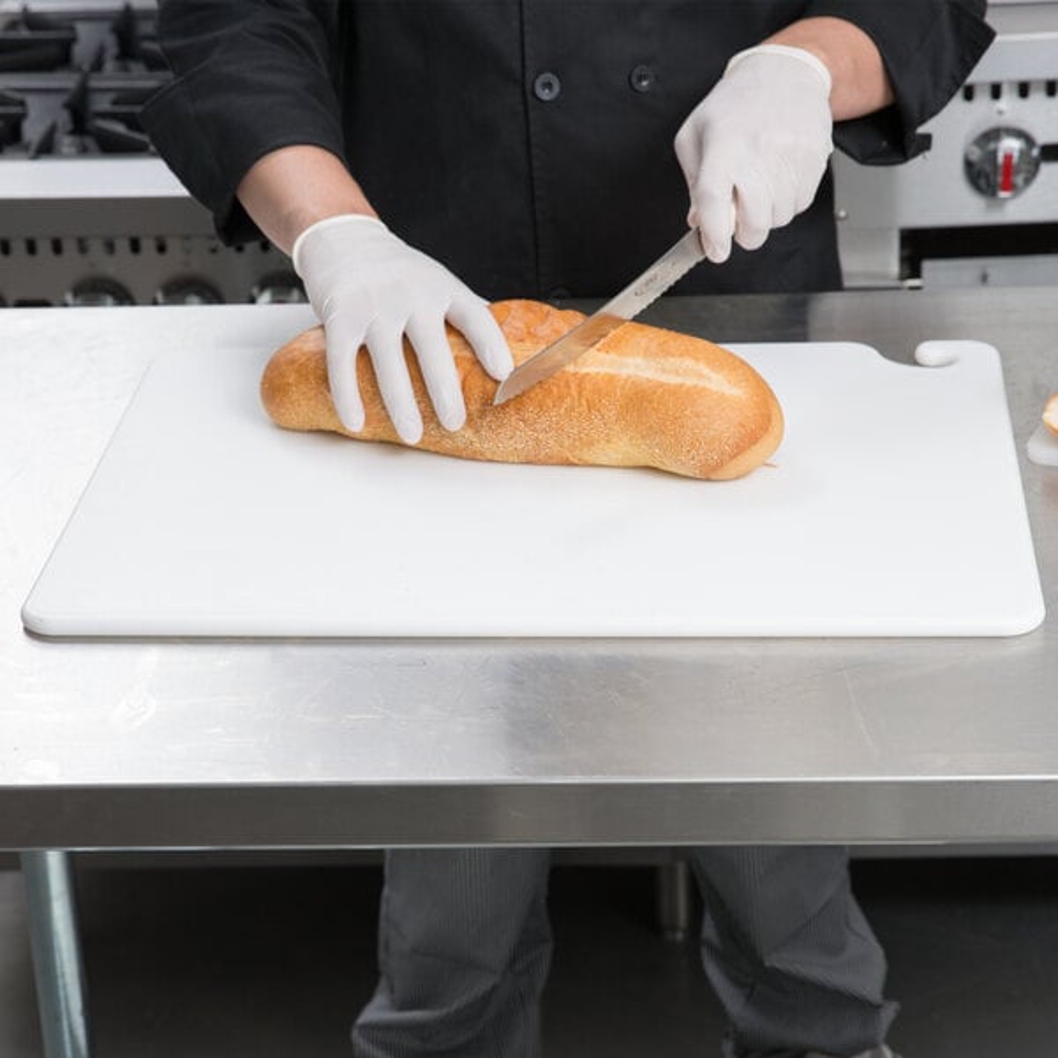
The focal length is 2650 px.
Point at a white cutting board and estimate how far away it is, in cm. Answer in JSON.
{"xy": [559, 533], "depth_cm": 169.1}
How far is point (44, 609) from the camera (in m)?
1.64
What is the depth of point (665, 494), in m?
1.74
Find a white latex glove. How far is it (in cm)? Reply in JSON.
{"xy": [392, 312], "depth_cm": 179.8}
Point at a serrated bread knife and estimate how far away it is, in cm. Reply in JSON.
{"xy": [605, 318], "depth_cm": 175.1}
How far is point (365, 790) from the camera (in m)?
1.51
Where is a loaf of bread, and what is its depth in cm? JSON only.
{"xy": [568, 404], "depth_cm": 175.9}
